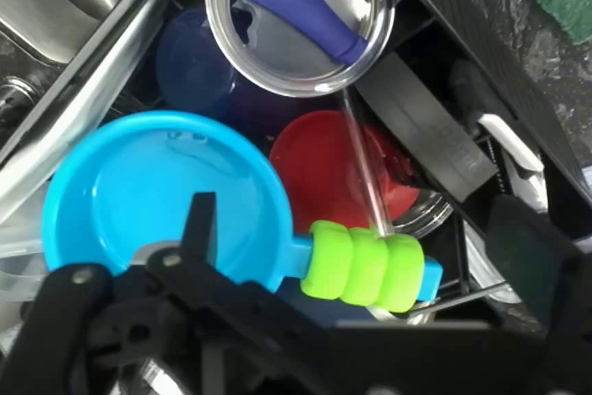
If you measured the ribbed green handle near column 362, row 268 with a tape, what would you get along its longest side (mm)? 53 mm
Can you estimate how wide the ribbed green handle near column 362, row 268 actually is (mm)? 37 mm
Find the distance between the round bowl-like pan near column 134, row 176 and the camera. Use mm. 271 mm
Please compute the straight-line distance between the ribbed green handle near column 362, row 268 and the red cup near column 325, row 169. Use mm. 80 mm
